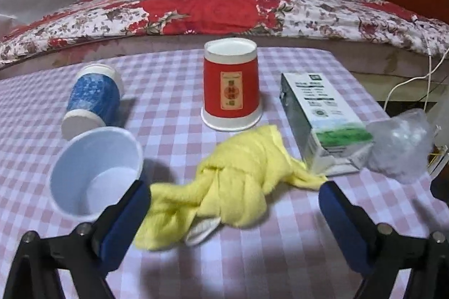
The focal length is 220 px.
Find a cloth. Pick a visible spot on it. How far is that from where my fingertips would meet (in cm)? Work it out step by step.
Where the fingertips would meet: pixel (232, 179), depth ≈ 13.1 cm
Cloth: pixel (236, 182), depth ≈ 13.3 cm
Ahead = object depth - fingertip depth = 13.3 - 13.1 = 0.2 cm
Right of the fingertips ≈ 0.2 cm
Down from the fingertips ≈ 0.3 cm
Distance = √(ahead² + right² + down²) = √(0.2² + 0.2² + 0.3²) = 0.4 cm
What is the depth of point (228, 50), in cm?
20.2
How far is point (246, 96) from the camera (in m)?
0.217
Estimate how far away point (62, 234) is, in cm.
13.1
